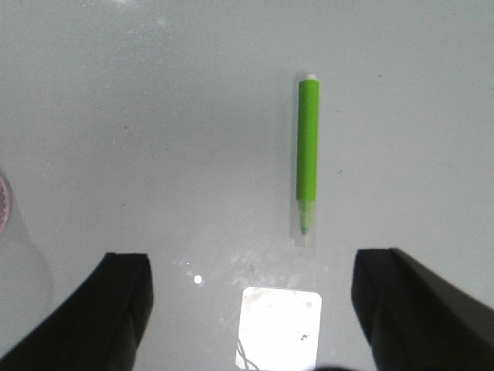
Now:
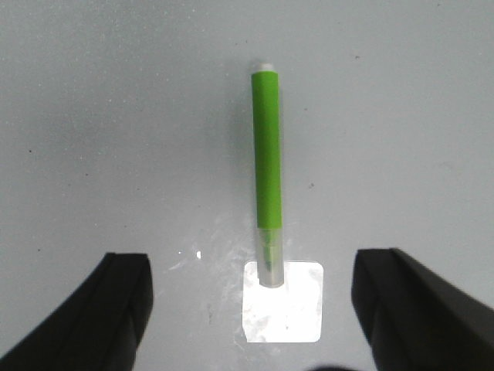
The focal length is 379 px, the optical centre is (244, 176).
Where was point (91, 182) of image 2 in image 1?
[168, 156]
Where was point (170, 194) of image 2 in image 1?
[228, 170]
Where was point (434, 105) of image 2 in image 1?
[440, 117]
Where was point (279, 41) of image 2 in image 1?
[320, 59]
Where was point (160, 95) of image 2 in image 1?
[226, 93]
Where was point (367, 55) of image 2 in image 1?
[388, 75]
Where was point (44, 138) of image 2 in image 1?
[136, 119]
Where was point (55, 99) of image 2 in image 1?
[147, 90]
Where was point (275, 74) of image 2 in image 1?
[318, 83]
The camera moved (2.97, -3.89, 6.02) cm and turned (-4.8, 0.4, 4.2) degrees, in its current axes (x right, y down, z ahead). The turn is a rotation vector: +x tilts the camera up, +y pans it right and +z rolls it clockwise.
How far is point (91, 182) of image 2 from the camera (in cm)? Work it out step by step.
Match in image 1: (168, 156)
Lens distortion: small
Without the rotation = (168, 156) rotated by (4.8, -0.4, -4.2) degrees = (162, 130)
Parallax in x = 162 - 91 = 71 px
Pixels from centre = 162 - 244 = -82 px
Depth = (focal length * move right - pixels from centre * move ahead) / parallax = (379 * 2.97 - (-82) * 6.02) / 71 = (1125.63 - (-493.64)) / 71 = 1619.27 / 71 = 22.8 cm
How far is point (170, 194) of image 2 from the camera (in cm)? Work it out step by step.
Match in image 1: (228, 170)
Lens distortion: small
Without the rotation = (228, 170) rotated by (4.8, -0.4, -4.2) degrees = (224, 139)
Parallax in y = 139 - 194 = -55 px
Pixels from centre = 139 - 176 = -37 px
Depth = (focal length * move down - pixels from centre * move ahead) / parallax = (379 * (-3.89) - (-37) * 6.02) / (-55) = (-1474.31 - (-222.74)) / (-55) = -1251.57 / (-55) = 22.8 cm
